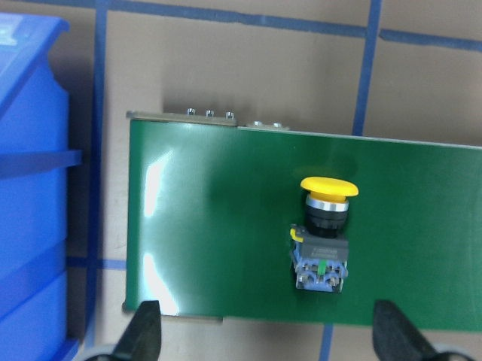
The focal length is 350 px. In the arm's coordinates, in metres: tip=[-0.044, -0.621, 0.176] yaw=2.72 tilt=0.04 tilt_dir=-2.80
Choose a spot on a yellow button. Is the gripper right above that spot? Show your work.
Yellow button: pixel (328, 189)
Going straight down, the gripper lands at: (255, 243)
Offset right in the image ~ 0.052 m
Offset up in the image ~ 0.043 m
Image right, in the arm's axes = (cos(yaw), sin(yaw)) = (cos(2.72), sin(2.72)) = (-0.912, 0.409)
Image up, in the arm's axes = (-sin(yaw), cos(yaw)) = (-0.409, -0.912)
Move = offset right * image right + offset up * image up = 0.052 * (-0.912, 0.409) + 0.043 * (-0.409, -0.912) = (-0.065, -0.018) m
Goal = tip + move = (-0.044, -0.621) + (-0.065, -0.018) = (-0.109, -0.639) m
Distance to move = sqrt((-0.065)**2 + (-0.018)**2) = 0.067 m
Lined up (within 0.02 m)? 0.067 >= 0.02, so no
